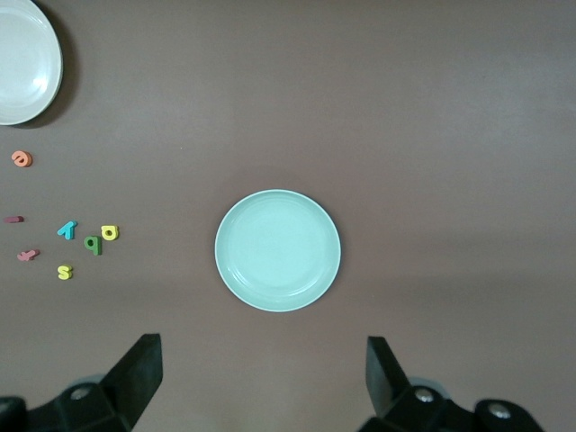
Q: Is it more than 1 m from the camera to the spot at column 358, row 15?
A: no
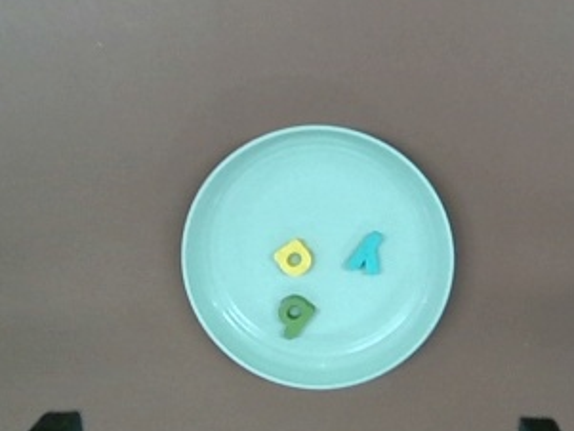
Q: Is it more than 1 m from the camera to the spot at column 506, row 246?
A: no
